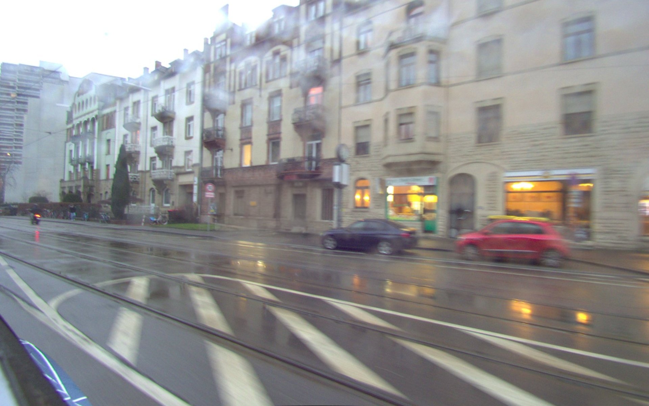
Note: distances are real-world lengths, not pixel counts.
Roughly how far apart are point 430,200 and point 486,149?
600 cm

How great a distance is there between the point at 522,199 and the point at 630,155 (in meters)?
7.24

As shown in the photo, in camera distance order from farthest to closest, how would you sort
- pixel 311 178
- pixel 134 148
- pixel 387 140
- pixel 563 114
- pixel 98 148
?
pixel 98 148, pixel 134 148, pixel 311 178, pixel 387 140, pixel 563 114

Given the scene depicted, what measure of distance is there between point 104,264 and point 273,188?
18.7 meters

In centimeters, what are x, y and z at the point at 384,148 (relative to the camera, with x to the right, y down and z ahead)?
(402, -323, 2087)

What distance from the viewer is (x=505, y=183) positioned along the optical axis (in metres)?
17.3

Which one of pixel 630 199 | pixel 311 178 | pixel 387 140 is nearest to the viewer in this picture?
pixel 630 199

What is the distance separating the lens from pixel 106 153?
4761cm

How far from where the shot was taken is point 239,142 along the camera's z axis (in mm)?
30083

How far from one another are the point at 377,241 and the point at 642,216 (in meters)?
11.2

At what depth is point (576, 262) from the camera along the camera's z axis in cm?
1205

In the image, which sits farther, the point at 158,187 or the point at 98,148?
the point at 98,148

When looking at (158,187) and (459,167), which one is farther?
(158,187)

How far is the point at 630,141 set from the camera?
14520 mm

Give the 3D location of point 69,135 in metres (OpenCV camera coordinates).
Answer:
(-42.12, -10.90, 56.91)

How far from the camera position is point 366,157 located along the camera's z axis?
2221cm

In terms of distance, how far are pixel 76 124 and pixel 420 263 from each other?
61.4 meters

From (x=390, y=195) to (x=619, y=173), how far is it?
35.1ft

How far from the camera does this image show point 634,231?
1429 centimetres

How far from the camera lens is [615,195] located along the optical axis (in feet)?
48.3

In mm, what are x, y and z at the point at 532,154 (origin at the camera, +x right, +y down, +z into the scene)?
(10530, -2249, 16645)

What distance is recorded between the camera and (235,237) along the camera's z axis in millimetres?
21221

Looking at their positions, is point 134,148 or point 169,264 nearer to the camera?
point 169,264
